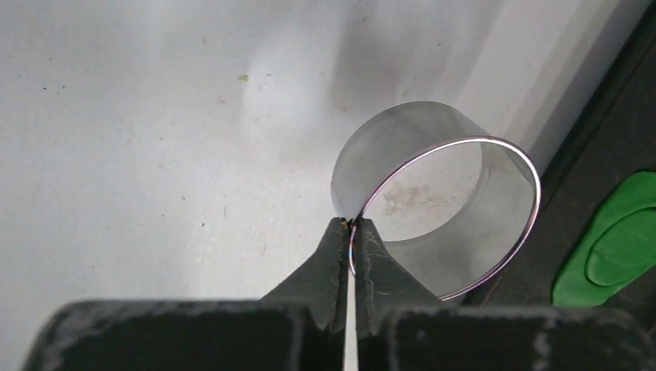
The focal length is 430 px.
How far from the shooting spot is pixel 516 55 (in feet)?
0.651

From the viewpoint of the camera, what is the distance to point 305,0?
0.169 m

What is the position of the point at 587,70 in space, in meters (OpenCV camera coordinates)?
(0.134, -0.060, 0.211)

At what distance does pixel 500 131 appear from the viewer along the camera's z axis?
0.218m

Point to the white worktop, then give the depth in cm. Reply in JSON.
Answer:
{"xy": [82, 84], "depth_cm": 17.0}

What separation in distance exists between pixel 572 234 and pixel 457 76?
0.486 ft

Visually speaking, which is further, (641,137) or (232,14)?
(641,137)

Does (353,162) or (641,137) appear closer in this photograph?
(353,162)

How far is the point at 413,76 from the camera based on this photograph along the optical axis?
19.4 cm

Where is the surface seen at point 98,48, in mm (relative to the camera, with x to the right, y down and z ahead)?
(-85, -51, 164)

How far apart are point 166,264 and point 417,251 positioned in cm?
12.3

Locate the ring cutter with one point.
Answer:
(393,134)

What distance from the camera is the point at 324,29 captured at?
176mm

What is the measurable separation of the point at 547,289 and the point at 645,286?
98 mm

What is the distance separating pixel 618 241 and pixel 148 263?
28.8 centimetres

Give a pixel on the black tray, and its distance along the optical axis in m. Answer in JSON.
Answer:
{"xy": [653, 104], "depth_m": 0.230}

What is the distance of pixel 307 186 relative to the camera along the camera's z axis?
212 millimetres

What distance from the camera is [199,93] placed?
0.589ft

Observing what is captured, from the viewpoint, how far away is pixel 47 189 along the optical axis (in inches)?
7.39
